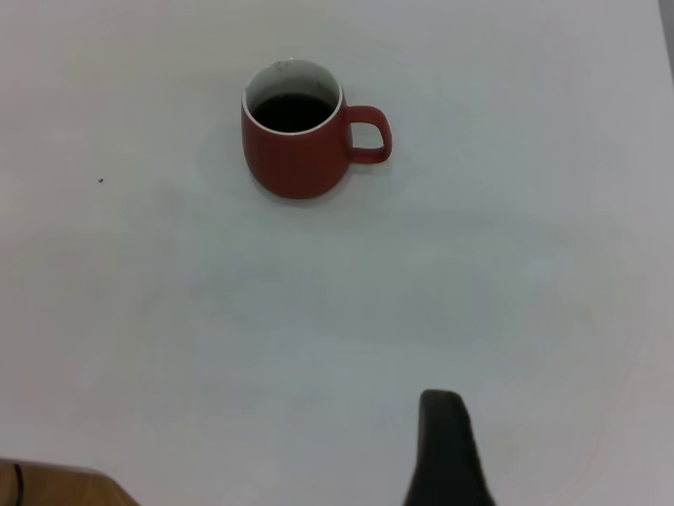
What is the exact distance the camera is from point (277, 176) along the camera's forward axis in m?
0.55

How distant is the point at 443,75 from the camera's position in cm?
66.4

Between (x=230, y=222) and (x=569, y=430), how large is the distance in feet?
1.07

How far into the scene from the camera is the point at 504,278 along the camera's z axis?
0.55 meters

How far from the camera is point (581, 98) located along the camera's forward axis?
0.65 m

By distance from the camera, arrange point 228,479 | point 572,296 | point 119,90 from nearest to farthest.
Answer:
point 228,479 → point 572,296 → point 119,90

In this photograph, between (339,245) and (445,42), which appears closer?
(339,245)

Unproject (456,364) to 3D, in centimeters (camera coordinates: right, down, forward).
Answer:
(10.0, 8.4, 51.2)

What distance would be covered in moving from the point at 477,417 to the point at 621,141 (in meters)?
0.32

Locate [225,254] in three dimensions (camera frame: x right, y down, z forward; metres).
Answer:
(-0.092, -0.003, 0.560)

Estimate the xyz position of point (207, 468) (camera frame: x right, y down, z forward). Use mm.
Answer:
(-90, 154, 472)

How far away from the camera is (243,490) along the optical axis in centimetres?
46.4

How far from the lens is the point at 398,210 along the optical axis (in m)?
0.58

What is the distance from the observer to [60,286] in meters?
0.54

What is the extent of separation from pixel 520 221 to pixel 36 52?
0.52 metres

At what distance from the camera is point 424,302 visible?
53.9cm

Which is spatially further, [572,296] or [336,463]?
[572,296]

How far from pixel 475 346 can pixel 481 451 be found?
3.28 inches

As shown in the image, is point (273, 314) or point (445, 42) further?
point (445, 42)

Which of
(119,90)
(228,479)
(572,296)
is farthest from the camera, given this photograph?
(119,90)

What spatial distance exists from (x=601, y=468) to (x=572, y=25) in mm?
470

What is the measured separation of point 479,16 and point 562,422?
44.6cm

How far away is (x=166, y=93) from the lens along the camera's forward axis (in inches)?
25.56
